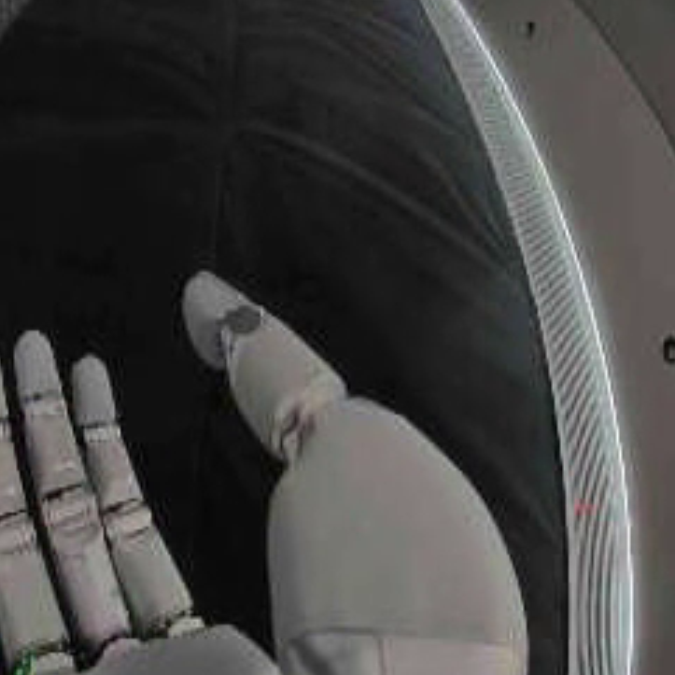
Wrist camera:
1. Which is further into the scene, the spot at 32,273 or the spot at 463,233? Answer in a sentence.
The spot at 463,233 is deeper.
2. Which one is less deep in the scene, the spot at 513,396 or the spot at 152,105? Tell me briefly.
Closer: the spot at 152,105
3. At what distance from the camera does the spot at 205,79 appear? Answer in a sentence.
The depth is 82.3 centimeters.
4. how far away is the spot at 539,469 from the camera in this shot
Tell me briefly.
119.8 centimeters.
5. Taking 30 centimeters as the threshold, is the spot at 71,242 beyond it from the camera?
yes
